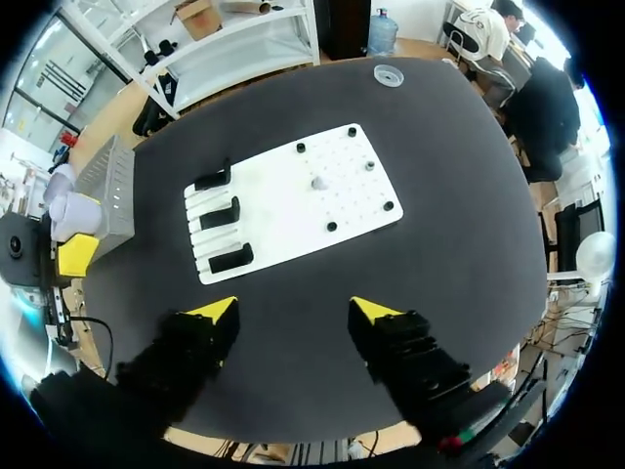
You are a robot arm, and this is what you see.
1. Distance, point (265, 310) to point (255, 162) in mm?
209 millimetres
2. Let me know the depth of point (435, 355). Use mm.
56 millimetres
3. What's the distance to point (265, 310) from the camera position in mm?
258 millimetres
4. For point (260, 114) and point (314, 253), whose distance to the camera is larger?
point (260, 114)
